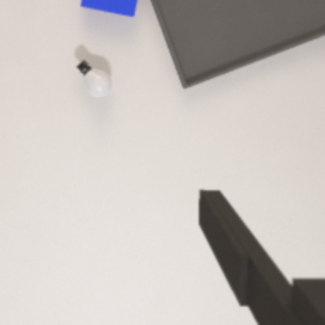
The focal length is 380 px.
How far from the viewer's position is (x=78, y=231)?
0.47 m

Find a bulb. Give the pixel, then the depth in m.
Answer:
(95, 79), 0.382 m

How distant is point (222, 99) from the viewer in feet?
1.45

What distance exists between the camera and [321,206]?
50.5cm

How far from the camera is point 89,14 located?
38.2cm
